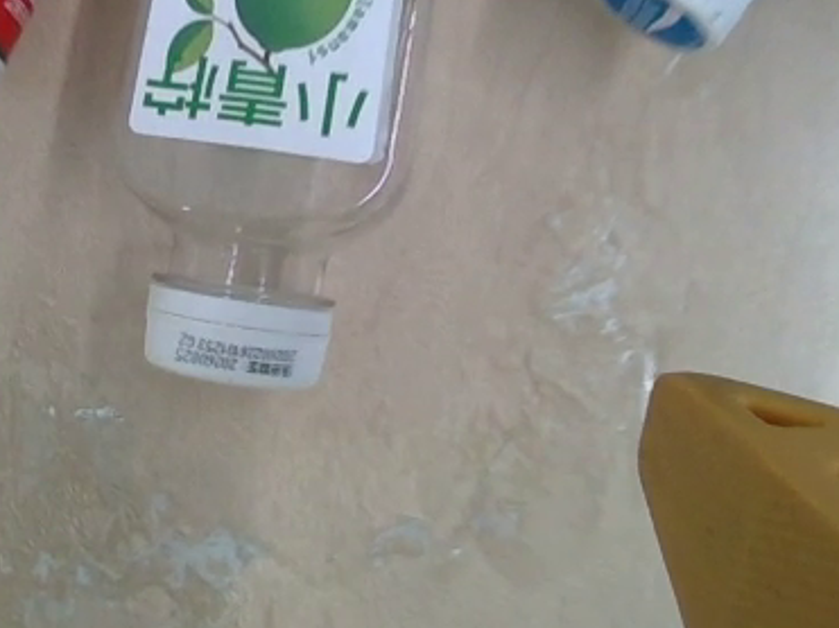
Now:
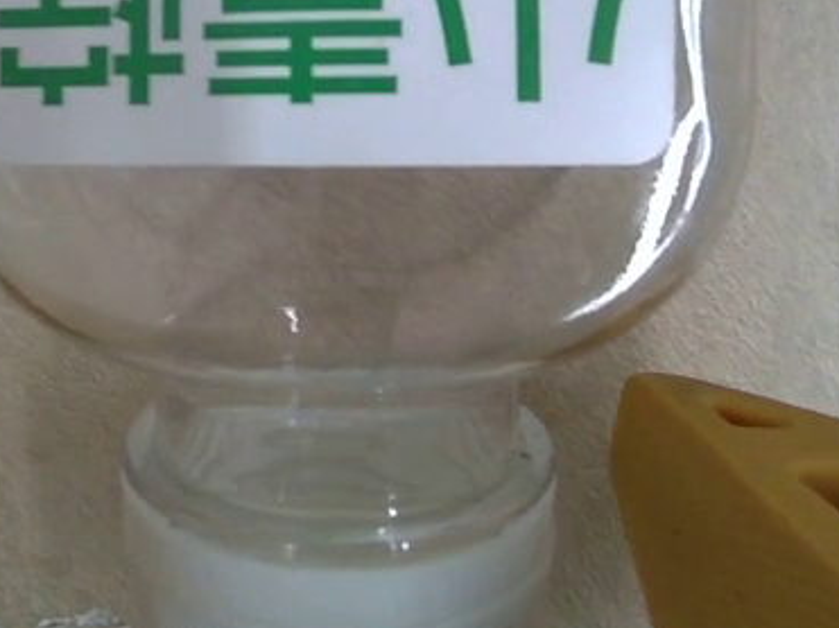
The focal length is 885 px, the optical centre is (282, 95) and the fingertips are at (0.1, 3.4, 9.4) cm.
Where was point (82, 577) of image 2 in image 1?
[104, 387]
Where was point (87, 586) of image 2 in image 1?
[105, 392]
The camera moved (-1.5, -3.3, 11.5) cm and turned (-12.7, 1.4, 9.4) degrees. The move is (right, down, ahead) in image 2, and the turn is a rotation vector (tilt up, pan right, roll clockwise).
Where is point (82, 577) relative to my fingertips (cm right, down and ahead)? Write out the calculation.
Same point in image 1: (104, 387)
Lens distortion: small
With the camera's turn undone = (104, 387) rotated by (12.7, -1.4, -9.4) degrees = (123, 208)
Parallax in y = 208 - 577 = -369 px
Pixels from centre = 208 - 95 = 113 px
Depth = (focal length × move down - pixels from centre × move ahead) / parallax = (885 × (-3.3) - 113 × 11.5) / (-369) = (-2920.5 - 1299.5) / (-369) = -4220 / (-369) = 11.4 cm
Right of the camera = (x - centre x) × depth / focal length = (82 - 282) × 11.4 / 885 = -2.6 cm
Down from the camera = (y - centre y) × depth / focal length = (577 - 95) × 11.4 / 885 = 6.2 cm
From the fingertips = (right, down, depth) - fingertips = (-2.6, 6.2, 11.4) - (0.1, 3.4, 9.4) = (-2.7, 2.8, 2.0) cm
If I closed now, would that point be between the fingertips? no
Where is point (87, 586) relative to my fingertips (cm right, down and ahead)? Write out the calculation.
Same point in image 1: (105, 392)
Lens distortion: small
With the camera's turn undone = (105, 392) rotated by (12.7, -1.4, -9.4) degrees = (125, 212)
Parallax in y = 212 - 586 = -374 px
Pixels from centre = 212 - 95 = 117 px
Depth = (focal length × move down - pixels from centre × move ahead) / parallax = (885 × (-3.3) - 117 × 11.5) / (-374) = (-2920.5 - 1345.5) / (-374) = -4266 / (-374) = 11.4 cm
Right of the camera = (x - centre x) × depth / focal length = (87 - 282) × 11.4 / 885 = -2.5 cm
Down from the camera = (y - centre y) × depth / focal length = (586 - 95) × 11.4 / 885 = 6.3 cm
From the fingertips = (right, down, depth) - fingertips = (-2.5, 6.3, 11.4) - (0.1, 3.4, 9.4) = (-2.6, 2.9, 2.0) cm
If I closed now, would that point be between the fingertips? no
